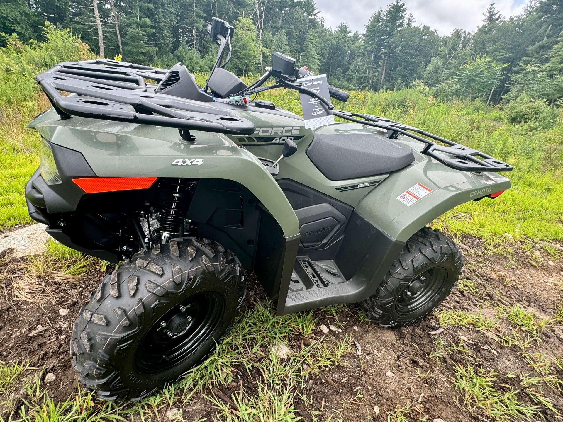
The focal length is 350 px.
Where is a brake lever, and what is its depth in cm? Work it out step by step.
Pixel: (305, 91)
Opposite edges: (279, 79), (334, 105)
Apparent span = √((334 - 279)² + (105 - 79)²) = 61 px
Physical span ≈ 21.8 cm
Distance = focal length × physical span / apparent span = 350 × 21.8 / 61 = 125.1 cm
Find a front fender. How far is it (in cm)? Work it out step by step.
Pixel: (190, 164)
Opposite edges: (50, 110), (298, 238)
Apparent span = √((298 - 50)² + (238 - 110)²) = 279 px
Physical span ≈ 86.4 cm
Distance = focal length × physical span / apparent span = 350 × 86.4 / 279 = 108.4 cm
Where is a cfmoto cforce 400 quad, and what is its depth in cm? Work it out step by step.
Pixel: (235, 210)
Opposite edges: (28, 207), (508, 187)
Apparent span = √((508 - 28)² + (207 - 187)²) = 480 px
Physical span ≈ 187.1 cm
Distance = focal length × physical span / apparent span = 350 × 187.1 / 480 = 136.4 cm
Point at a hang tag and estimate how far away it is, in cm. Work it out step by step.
Pixel: (314, 104)
Opposite edges: (313, 76), (317, 126)
Apparent span = √((317 - 313)² + (126 - 76)²) = 50 px
Physical span ≈ 17.8 cm
Distance = focal length × physical span / apparent span = 350 × 17.8 / 50 = 124.6 cm
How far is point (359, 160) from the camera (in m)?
1.610
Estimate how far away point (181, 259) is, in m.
1.180
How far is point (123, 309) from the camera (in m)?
1.093
